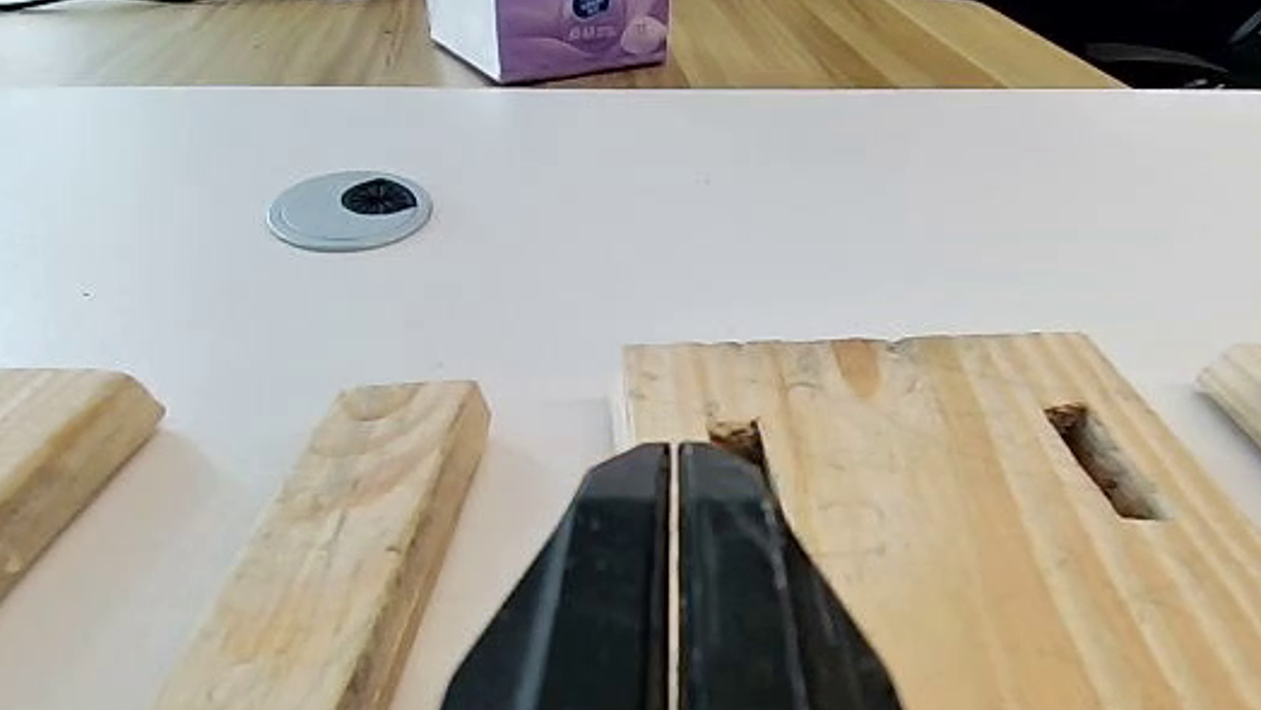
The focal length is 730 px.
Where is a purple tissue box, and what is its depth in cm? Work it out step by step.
Location: (552, 1)
Edges: (427, 2), (670, 12)
Apparent size = sqrt((670 - 427)^2 + (12 - 2)^2) = 243 px
Real size ≈ 15.4 cm
Distance = focal length * real size / apparent size = 730 * 15.4 / 243 = 46.3 cm
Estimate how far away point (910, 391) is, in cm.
19.2
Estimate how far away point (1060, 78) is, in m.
0.526
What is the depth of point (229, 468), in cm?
19.2
